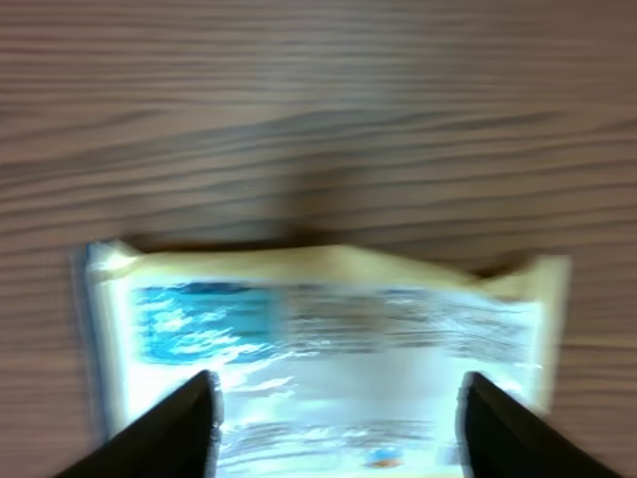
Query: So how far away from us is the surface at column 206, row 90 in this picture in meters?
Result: Approximately 0.199 metres
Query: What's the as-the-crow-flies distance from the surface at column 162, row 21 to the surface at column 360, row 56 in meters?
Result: Approximately 0.090 metres
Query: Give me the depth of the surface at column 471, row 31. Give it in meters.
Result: Approximately 0.194 metres
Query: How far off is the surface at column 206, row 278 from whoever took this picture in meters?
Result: Approximately 0.201 metres
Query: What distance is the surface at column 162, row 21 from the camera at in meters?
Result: Approximately 0.193 metres
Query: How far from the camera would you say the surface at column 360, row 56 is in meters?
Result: Approximately 0.197 metres
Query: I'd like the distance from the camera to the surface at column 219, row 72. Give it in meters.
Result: Approximately 0.198 metres
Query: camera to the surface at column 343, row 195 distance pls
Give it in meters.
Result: Approximately 0.210 metres
